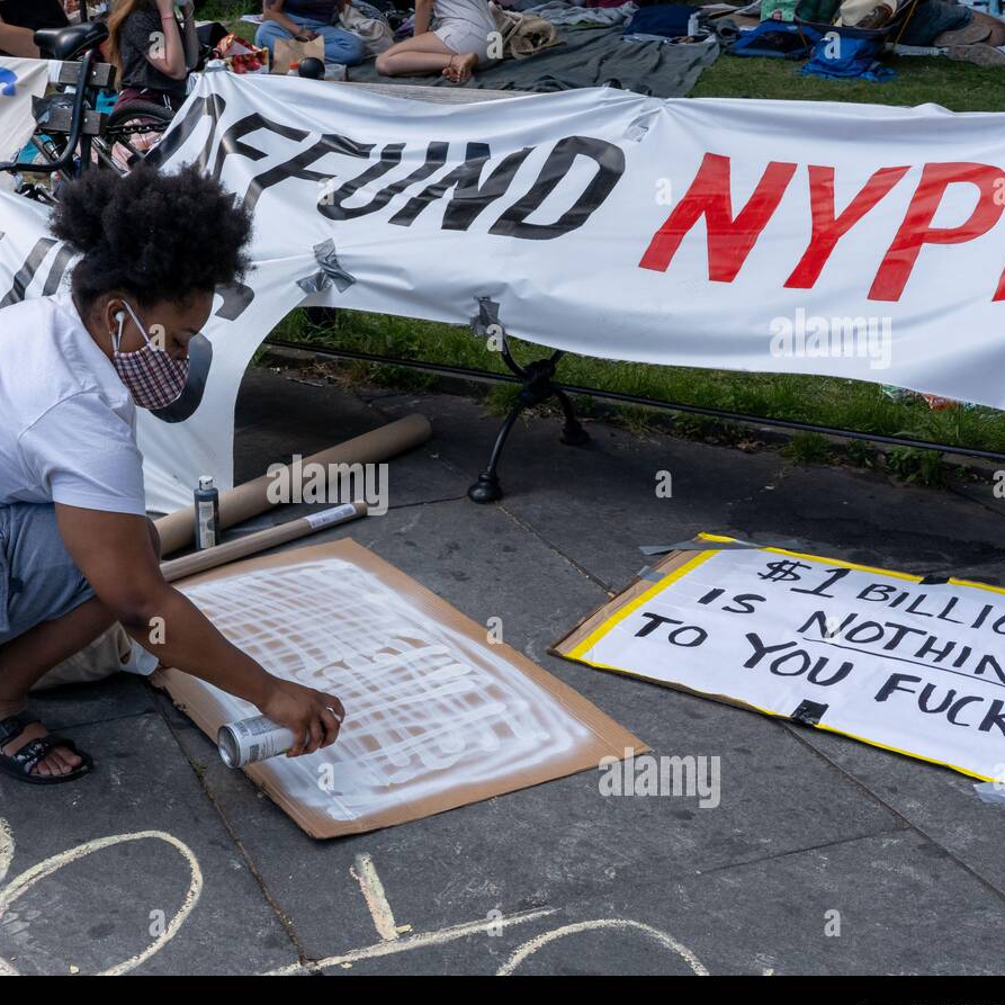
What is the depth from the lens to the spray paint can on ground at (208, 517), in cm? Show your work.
Edge pixels: (205, 475), (208, 549)
Actual span across the line of sight ≈ 21.2 cm
Span in pixels = √((208 − 205)² + (549 − 475)²) = 74 px
Focal length ≈ 1350 px
Distance = focal length × actual span / span in pixels = 1350 × 21.2 / 74 = 386.8 cm
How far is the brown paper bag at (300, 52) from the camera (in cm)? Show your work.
Edge pixels: (271, 57), (325, 52)
Actual span across the line of sight ≈ 37.6 cm
Span in pixels = √((325 − 271)² + (57 − 52)²) = 54 px
Distance = focal length × actual span / span in pixels = 1350 × 37.6 / 54 = 940.0 cm
